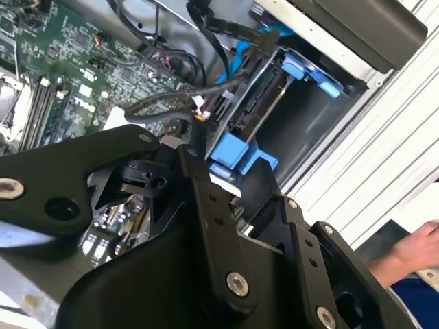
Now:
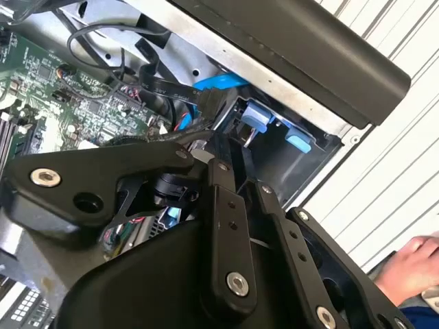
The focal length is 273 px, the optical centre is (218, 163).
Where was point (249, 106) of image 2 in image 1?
[287, 56]
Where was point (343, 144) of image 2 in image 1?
[368, 88]
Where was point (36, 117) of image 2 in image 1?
[71, 84]
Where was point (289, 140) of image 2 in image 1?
[320, 86]
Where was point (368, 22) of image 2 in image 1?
out of view
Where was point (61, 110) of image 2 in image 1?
[95, 77]
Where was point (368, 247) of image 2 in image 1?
[373, 211]
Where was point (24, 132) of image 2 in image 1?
[61, 97]
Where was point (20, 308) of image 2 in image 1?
hidden
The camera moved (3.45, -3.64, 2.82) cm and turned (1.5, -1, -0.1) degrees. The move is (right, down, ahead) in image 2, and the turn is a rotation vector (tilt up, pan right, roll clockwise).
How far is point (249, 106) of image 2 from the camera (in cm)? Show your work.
In image 1: (287, 56)
Lens distortion: small
Without the rotation = (287, 56) rotated by (-1.5, 1, 0.1) degrees = (292, 64)
Disparity in x = 292 − 249 = 43 px
Pixels from centre = 292 − 218 = 74 px
Depth = (focal length × move right − pixels from centre × move ahead) / disparity = (273 × 3.45 − 74 × 2.82) / 43 = (941.85 − 208.68) / 43 = 733.17 / 43 = 17.1 cm
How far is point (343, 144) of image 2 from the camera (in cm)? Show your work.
In image 1: (368, 88)
Lens distortion: small
Without the rotation = (368, 88) rotated by (-1.5, 1, 0.1) degrees = (373, 95)
Disparity in y = 95 − 144 = -49 px
Pixels from centre = 95 − 163 = -68 px
Depth = (focal length × move down − pixels from centre × move ahead) / disparity = (273 × (-3.64) − (-68) × 2.82) / (-49) = (-993.72 − (-191.76)) / (-49) = -801.96 / (-49) = 16.4 cm
